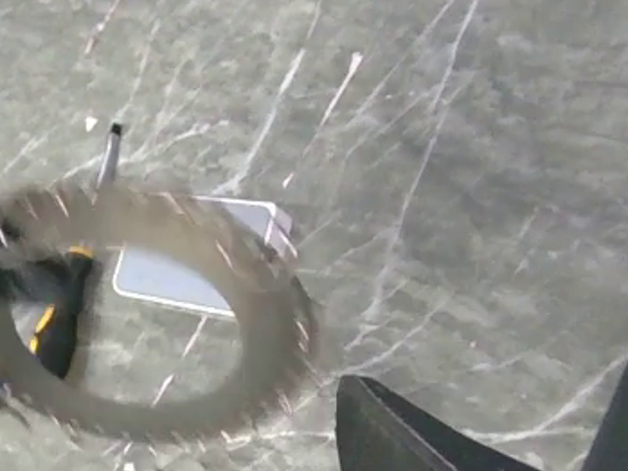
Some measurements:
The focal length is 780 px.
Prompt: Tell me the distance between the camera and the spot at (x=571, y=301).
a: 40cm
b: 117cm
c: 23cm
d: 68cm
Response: a

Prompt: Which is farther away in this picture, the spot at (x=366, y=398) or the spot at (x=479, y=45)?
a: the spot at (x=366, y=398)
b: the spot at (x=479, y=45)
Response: b

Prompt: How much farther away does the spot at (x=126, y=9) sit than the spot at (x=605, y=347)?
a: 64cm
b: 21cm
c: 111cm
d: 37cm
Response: b

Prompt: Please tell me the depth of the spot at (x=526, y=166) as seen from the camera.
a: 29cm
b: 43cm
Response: b

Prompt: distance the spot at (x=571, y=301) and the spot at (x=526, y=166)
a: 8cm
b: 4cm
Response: a

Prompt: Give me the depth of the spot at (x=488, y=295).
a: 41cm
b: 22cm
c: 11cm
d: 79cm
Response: a

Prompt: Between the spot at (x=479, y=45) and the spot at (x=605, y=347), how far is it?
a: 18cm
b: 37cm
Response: a

